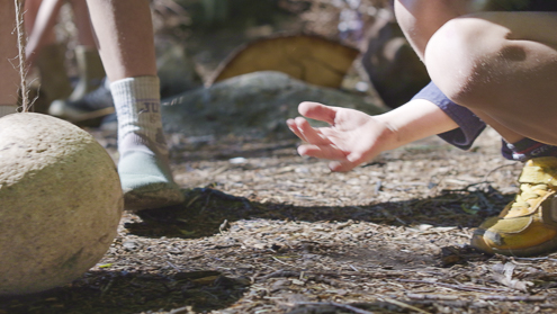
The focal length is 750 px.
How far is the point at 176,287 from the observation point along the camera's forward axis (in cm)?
180

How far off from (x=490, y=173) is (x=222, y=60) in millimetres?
6616

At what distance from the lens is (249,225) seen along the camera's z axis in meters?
2.40

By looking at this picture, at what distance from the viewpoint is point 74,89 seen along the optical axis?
6.17 m

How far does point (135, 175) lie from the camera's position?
7.51 feet

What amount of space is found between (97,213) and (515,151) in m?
1.27

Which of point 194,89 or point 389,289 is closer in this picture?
point 389,289

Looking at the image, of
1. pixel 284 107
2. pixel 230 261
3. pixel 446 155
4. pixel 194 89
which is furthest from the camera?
pixel 194 89

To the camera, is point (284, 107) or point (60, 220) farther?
point (284, 107)

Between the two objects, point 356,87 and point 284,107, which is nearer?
point 284,107

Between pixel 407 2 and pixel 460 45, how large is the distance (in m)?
0.41

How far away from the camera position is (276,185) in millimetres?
3038

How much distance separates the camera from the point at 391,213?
2.59m

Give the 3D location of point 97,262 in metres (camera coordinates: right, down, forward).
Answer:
(-0.45, 0.26, 1.84)

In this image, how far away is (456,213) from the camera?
2.57 m

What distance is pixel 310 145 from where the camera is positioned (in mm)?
2117

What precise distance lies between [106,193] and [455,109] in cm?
105

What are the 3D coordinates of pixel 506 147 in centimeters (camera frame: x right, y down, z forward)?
(71, -3, 241)

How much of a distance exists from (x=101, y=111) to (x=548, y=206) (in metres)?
3.55

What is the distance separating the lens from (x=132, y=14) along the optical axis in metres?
2.38

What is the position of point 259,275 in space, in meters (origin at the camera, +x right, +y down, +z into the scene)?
(-0.05, 0.29, 1.86)

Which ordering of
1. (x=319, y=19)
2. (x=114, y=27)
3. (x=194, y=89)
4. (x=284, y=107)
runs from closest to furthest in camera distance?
1. (x=114, y=27)
2. (x=284, y=107)
3. (x=194, y=89)
4. (x=319, y=19)

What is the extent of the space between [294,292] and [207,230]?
676 millimetres
